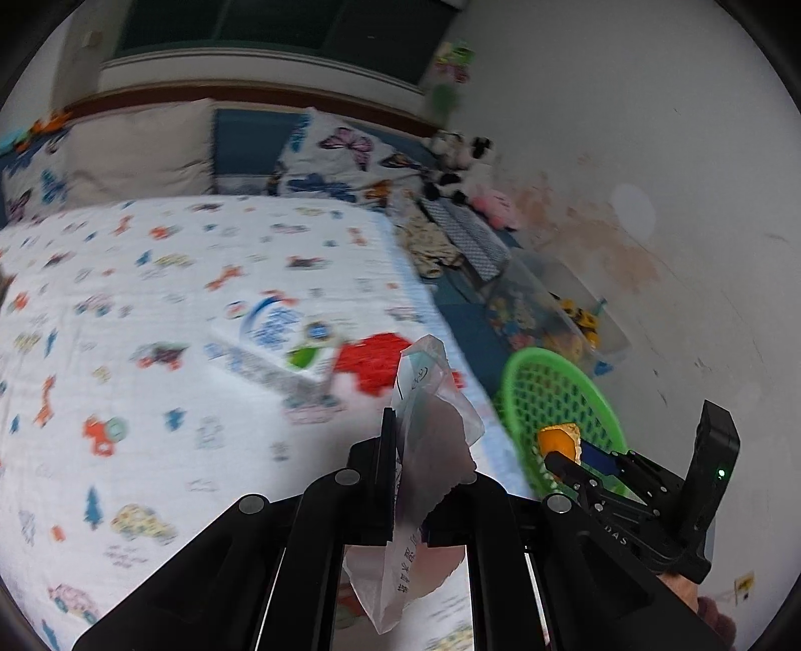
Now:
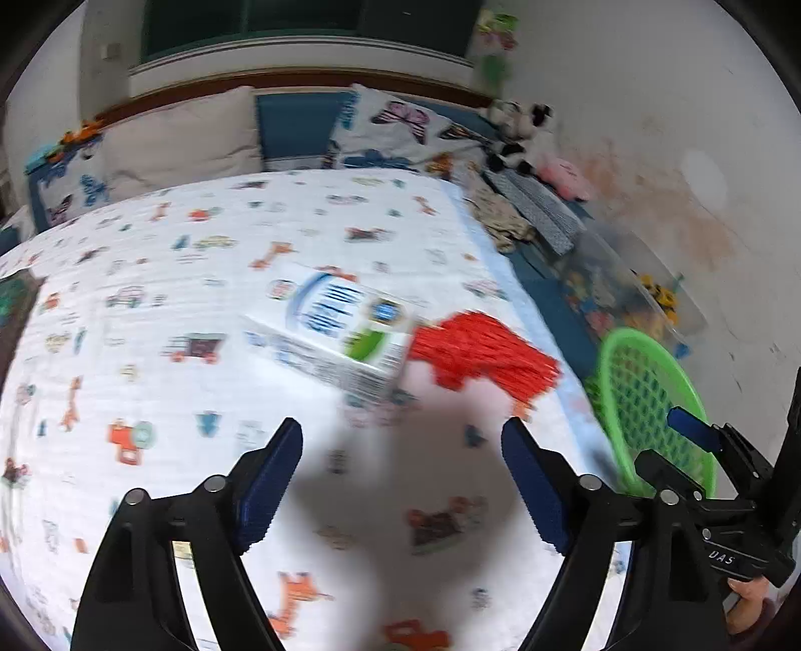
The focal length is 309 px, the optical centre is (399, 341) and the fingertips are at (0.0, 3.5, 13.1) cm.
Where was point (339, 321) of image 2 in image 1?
[281, 338]
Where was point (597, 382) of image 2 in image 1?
[500, 393]
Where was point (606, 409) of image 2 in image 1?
[508, 414]
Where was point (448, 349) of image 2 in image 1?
[368, 362]
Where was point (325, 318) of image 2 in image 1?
[270, 335]
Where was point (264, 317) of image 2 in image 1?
[223, 332]
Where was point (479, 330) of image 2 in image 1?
[394, 347]
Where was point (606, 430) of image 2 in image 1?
[509, 432]
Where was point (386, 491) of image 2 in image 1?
[318, 476]
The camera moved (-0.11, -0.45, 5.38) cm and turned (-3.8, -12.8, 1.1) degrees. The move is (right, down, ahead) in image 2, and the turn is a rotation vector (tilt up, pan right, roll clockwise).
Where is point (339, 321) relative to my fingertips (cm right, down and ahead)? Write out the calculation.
Match in image 1: (281, 338)
Lens distortion: too large to triangulate
Estimated depth ≈ 19.2 cm
Right of the camera = (x - centre x) × depth / focal length = (339 - 399) × 19.2 / 309 = -3.7 cm
Down from the camera = (y - centre y) × depth / focal length = (321 - 341) × 19.2 / 309 = -1.2 cm
Offset = (right, down, depth) - fingertips = (-3.7, -1.2, 19.2) - (0.0, 3.5, 13.1) = (-3.7, -4.7, 6.1) cm
Would closing now pinch that exact spot? no
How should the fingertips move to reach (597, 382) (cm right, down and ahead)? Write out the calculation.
Match in image 1: (500, 393)
Lens distortion: too large to triangulate
Estimated depth ≈ 24.6 cm
Right of the camera ≈ 18.6 cm
Down from the camera ≈ 3.9 cm
Offset = (right, down, depth) - fingertips = (18.6, 3.9, 24.6) - (0.0, 3.5, 13.1) = (18.6, 0.4, 11.5) cm
Would closing now pinch that exact spot? no
